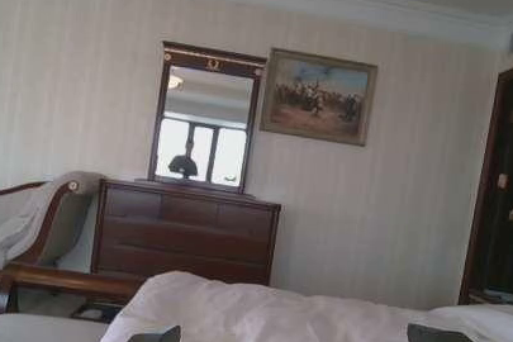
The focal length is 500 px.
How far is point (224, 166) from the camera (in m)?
3.678
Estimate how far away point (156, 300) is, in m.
1.342
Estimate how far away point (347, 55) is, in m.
3.732
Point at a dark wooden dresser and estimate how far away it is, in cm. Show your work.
Pixel: (157, 227)
Edges: (96, 225), (274, 243)
Size in the image = √((274 − 96)² + (243 − 225)²) = 179 px
Real size ≈ 113.9 cm
Depth = focal length × real size ÷ size in the image = 500 × 113.9 ÷ 179 = 318.2 cm
